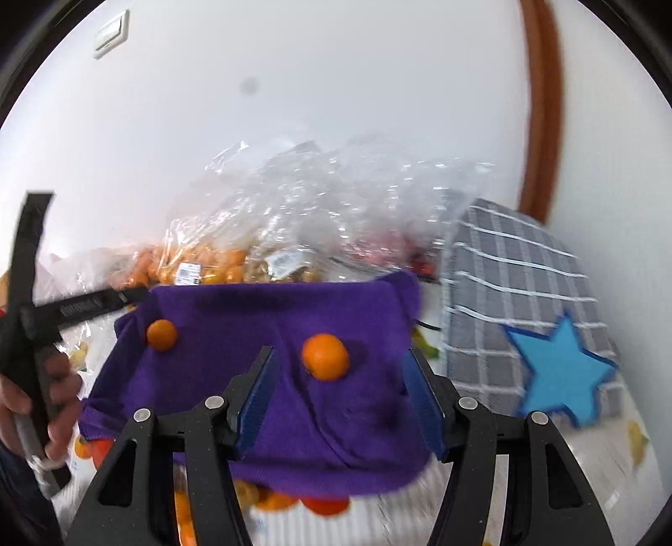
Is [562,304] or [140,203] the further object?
[140,203]

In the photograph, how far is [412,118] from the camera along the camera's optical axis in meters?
0.35

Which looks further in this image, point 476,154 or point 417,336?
point 476,154

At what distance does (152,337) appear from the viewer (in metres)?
0.24

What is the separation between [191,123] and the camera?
0.31 m

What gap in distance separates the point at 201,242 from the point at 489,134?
1.769 feet

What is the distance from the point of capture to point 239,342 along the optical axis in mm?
268

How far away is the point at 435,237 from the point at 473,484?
0.872 ft

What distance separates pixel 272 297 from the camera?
0.964 feet

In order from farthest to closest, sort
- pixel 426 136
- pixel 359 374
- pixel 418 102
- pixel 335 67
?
pixel 426 136
pixel 418 102
pixel 335 67
pixel 359 374

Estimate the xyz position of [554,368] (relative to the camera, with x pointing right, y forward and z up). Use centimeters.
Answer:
(21.5, 18.5, -8.3)

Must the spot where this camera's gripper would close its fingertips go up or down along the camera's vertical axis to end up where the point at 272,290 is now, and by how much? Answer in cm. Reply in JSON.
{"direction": "up", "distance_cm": 3.1}

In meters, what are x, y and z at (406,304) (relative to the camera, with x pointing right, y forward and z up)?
(0.069, 0.267, -0.019)

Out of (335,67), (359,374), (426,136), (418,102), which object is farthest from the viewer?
(426,136)

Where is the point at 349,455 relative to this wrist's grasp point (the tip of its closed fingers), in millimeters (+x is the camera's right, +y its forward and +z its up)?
(5, 38, -94)

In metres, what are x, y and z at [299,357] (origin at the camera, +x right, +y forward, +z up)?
(-0.041, 0.248, -0.071)

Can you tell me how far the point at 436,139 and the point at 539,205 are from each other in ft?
0.87

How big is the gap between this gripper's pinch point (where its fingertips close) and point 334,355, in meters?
0.09

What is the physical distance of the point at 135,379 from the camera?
22.0 centimetres

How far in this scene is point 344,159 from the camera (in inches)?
9.05

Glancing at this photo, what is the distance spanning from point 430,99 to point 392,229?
258mm

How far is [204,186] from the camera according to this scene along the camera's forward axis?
0.34 metres

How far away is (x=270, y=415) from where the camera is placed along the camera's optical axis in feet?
0.66

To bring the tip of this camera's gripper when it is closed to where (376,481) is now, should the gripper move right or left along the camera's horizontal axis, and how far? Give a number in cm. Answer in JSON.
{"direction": "right", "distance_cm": 2.2}

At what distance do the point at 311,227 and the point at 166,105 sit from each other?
1.122 feet

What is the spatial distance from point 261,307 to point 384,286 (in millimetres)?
144

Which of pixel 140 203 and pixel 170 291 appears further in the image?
pixel 140 203
